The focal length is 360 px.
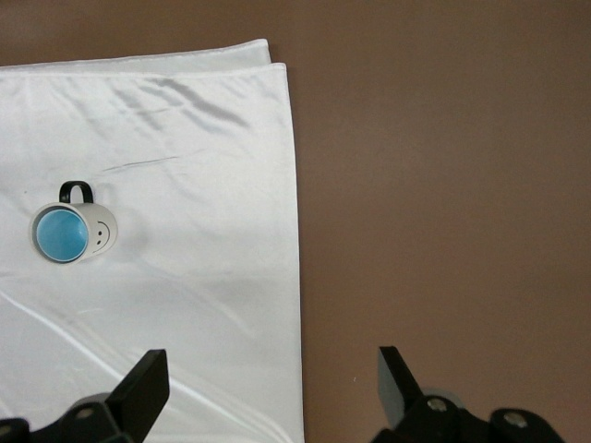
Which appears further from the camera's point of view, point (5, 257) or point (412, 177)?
point (5, 257)

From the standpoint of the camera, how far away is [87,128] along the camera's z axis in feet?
1.92

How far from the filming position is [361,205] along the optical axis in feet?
1.91

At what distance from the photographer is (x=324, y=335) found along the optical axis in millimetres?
608

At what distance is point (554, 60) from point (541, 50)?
1.01 inches

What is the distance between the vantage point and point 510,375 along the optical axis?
0.60m

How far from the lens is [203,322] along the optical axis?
0.61 meters

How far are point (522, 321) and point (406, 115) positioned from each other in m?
0.39

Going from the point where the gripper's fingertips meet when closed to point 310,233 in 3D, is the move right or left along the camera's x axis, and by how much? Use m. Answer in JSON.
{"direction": "right", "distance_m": 0.032}

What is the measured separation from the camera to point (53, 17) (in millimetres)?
569

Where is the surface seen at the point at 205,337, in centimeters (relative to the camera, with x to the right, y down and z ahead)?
(-15.9, 19.8, 61.5)

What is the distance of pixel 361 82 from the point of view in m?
0.56

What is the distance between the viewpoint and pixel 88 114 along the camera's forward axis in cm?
58.2

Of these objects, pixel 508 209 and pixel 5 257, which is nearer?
pixel 508 209

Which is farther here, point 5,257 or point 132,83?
point 5,257

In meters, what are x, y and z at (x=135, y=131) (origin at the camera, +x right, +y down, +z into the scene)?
(-0.266, -0.150, 0.582)

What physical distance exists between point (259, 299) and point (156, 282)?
0.18m

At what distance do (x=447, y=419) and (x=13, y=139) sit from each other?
739 millimetres

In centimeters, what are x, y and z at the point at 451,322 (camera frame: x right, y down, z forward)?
(25.8, 16.8, 59.7)

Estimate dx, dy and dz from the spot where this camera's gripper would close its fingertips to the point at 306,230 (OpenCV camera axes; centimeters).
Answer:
(2.5, -4.8, 42.6)

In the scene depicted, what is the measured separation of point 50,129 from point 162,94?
0.656 ft

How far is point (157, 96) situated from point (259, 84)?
16.8cm

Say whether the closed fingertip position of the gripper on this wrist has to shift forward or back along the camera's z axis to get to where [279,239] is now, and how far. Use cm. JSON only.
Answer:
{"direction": "forward", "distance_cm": 42.9}

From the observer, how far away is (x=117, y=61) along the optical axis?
57.2 cm

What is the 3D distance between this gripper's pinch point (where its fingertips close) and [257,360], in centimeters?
49.0
